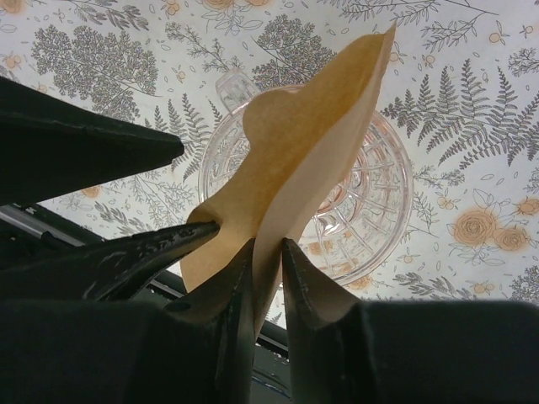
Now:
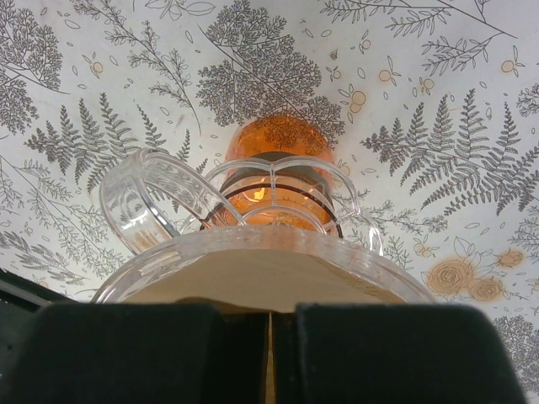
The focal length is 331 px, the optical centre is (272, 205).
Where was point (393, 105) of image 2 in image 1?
[403, 79]
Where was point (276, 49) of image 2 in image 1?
[308, 46]
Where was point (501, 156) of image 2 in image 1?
[502, 112]
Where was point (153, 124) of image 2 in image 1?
[220, 113]
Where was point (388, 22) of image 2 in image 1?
[392, 16]
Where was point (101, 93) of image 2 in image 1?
[183, 93]
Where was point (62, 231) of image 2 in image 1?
[151, 204]
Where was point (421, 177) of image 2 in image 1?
[434, 136]
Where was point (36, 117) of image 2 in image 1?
[138, 116]
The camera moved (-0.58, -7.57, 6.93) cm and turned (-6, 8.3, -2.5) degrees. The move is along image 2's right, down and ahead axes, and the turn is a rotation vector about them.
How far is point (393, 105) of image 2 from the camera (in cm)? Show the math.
Match in image 1: (403, 79)
Lens distortion: small
Without the rotation = (403, 79) rotated by (6, -8.3, 2.5) degrees = (361, 50)
Disparity in y = 50 - 105 = -55 px
Pixels from centre = 50 - 205 = -155 px
Depth = (focal length * move down - pixels from centre * move ahead) / disparity = (331 * (-7.57) - (-155) * 6.93) / (-55) = (-2505.67 - (-1074.15)) / (-55) = -1431.52 / (-55) = 26.0 cm
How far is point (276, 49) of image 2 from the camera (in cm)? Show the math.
Match in image 1: (308, 46)
Lens distortion: small
Without the rotation = (308, 46) rotated by (6, -8.3, 2.5) degrees = (269, 3)
Disparity in y = 3 - 49 = -46 px
Pixels from centre = 3 - 205 = -202 px
Depth = (focal length * move down - pixels from centre * move ahead) / disparity = (331 * (-7.57) - (-202) * 6.93) / (-46) = (-2505.67 - (-1399.86)) / (-46) = -1105.81 / (-46) = 24.0 cm
